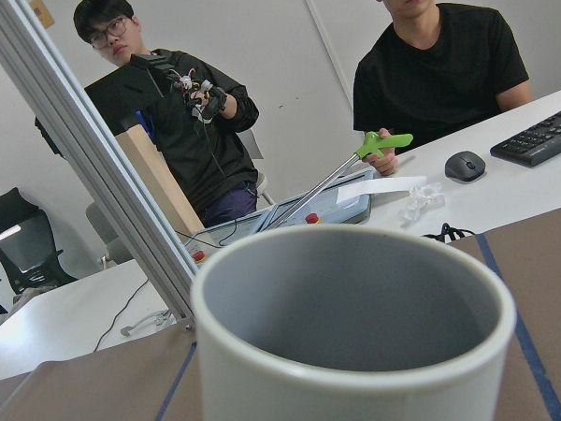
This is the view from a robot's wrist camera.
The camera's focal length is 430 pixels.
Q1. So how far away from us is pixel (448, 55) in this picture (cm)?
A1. 119.2 cm

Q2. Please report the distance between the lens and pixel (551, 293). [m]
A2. 0.396 m

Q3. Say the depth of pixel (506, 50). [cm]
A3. 114.3 cm

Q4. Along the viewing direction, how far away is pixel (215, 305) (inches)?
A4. 5.3 in

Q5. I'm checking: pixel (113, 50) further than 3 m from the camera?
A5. no

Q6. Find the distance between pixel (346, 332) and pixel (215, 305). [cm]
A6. 5.3 cm

